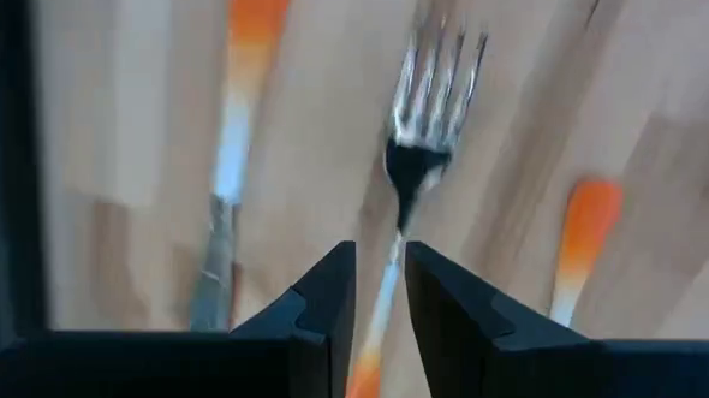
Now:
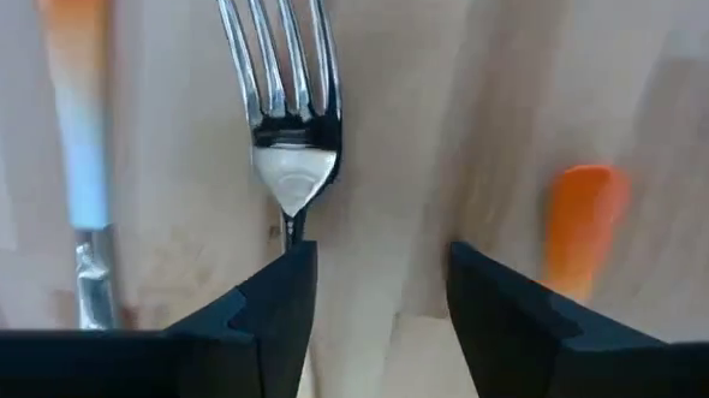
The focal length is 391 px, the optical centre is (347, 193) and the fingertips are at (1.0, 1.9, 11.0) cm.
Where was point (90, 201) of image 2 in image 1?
[229, 177]
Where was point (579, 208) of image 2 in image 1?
[589, 210]
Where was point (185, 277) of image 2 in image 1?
[288, 242]
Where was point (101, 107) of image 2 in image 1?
[255, 106]
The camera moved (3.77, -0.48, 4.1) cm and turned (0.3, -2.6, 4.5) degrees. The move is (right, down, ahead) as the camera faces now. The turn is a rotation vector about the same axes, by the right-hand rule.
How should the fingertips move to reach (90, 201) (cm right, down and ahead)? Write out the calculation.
Match in image 1: (229, 177)
Lens distortion: small
With the camera's turn undone = (229, 177) rotated by (-0.3, 2.6, -4.5) degrees = (247, 188)
Disparity in x = 247 − 90 = 157 px
Pixels from centre = 247 − 347 = -100 px
Depth = (focal length × move right − pixels from centre × move ahead) ÷ disparity = (391 × 3.77 − (-100) × 4.1) ÷ 157 = (1474.07 − (-410)) ÷ 157 = 1884.07 ÷ 157 = 12.0 cm
Right of the camera = (x − centre x) × depth ÷ focal length = (90 − 347) × 12.0 ÷ 391 = -7.9 cm
Down from the camera = (y − centre y) × depth ÷ focal length = (201 − 193) × 12.0 ÷ 391 = 0.2 cm
From the fingertips = (right, down, depth) − fingertips = (-7.9, 0.2, 12.0) − (1.0, 1.9, 11.0) = (-8.9, -1.7, 1.0) cm
Between the fingers? no
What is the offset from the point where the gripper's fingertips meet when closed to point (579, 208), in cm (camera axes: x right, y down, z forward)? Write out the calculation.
Match in image 1: (589, 210)
Lens distortion: small
With the camera's turn undone = (589, 210) rotated by (-0.3, 2.6, -4.5) degrees = (615, 192)
Disparity in x = 615 − 579 = 36 px
Pixels from centre = 615 − 347 = 268 px
Depth = (focal length × move right − pixels from centre × move ahead) ÷ disparity = (391 × 3.77 − 268 × 4.1) ÷ 36 = (1474.07 − 1098.8) ÷ 36 = 375.27 ÷ 36 = 10.4 cm
Right of the camera = (x − centre x) × depth ÷ focal length = (579 − 347) × 10.4 ÷ 391 = 6.2 cm
Down from the camera = (y − centre y) × depth ÷ focal length = (208 − 193) × 10.4 ÷ 391 = 0.4 cm
From the fingertips = (right, down, depth) − fingertips = (6.2, 0.4, 10.4) − (1.0, 1.9, 11.0) = (5.2, -1.5, -0.6) cm
Between the fingers? no
